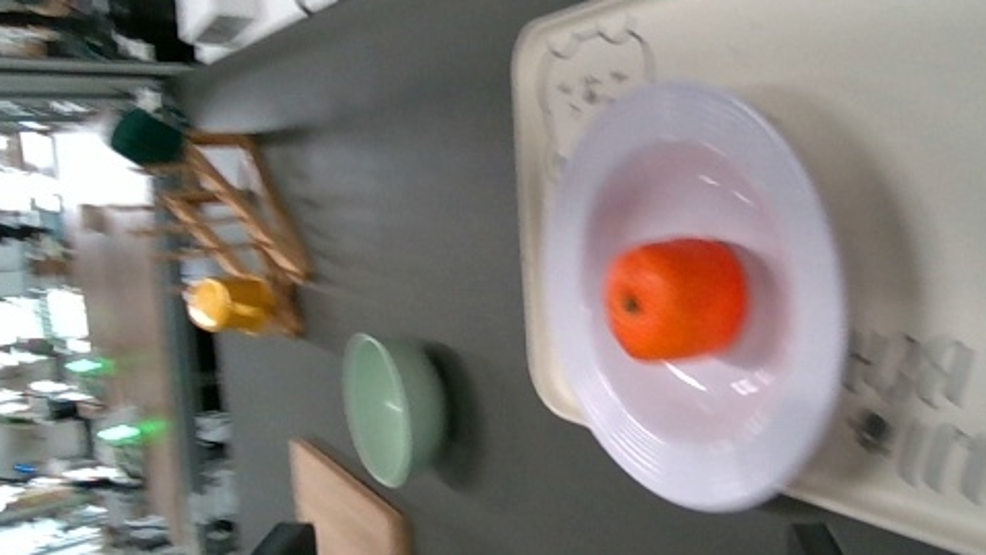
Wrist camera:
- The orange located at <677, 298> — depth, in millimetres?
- Its depth is about 389 mm.
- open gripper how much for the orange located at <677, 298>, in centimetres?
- I'd put it at 7.5 cm.
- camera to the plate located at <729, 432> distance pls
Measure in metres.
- Estimated at 0.413 m.
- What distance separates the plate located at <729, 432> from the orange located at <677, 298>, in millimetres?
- Close to 80 mm.
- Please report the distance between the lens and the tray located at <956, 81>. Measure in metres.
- About 0.319 m.
